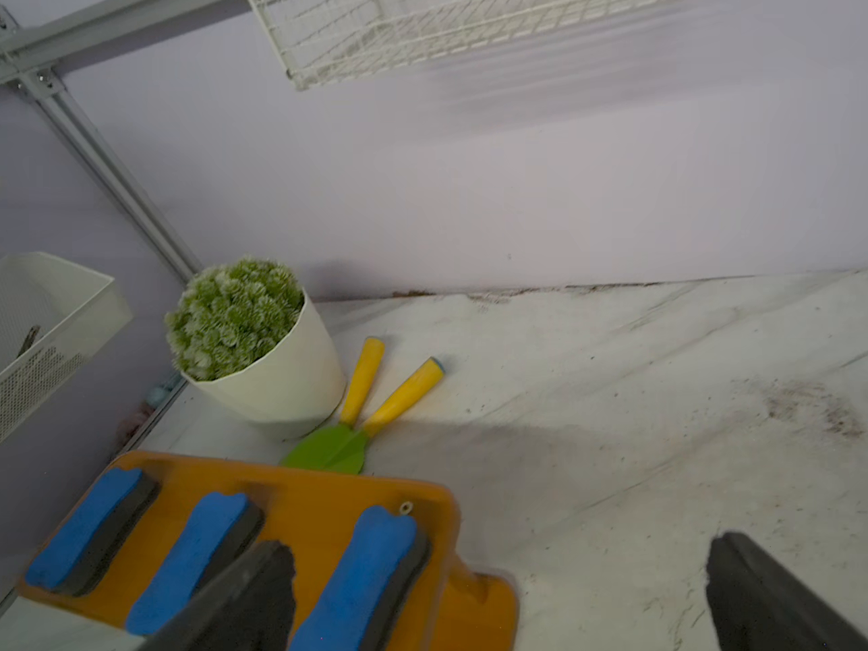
- What is the full left/right, up/down, forward/back move of the jaws toward the blue eraser located at (x=339, y=641)? Measure in centimeters.
- Left: 7.1 cm; down: 12.7 cm; forward: 5.4 cm
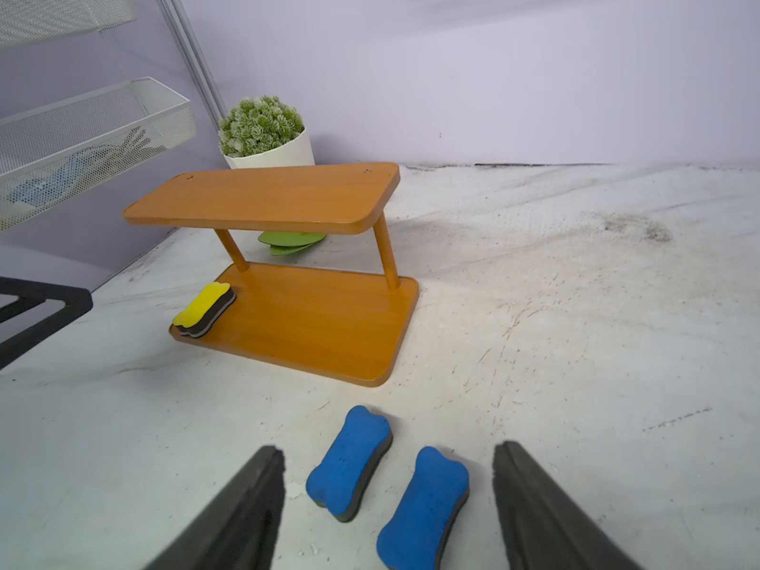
- What is the full left/right, up/down, forward/back move of the jaws toward the blue eraser located at (x=415, y=533)? Measure in centimeters.
- Right: 1.7 cm; down: 13.1 cm; forward: 4.8 cm
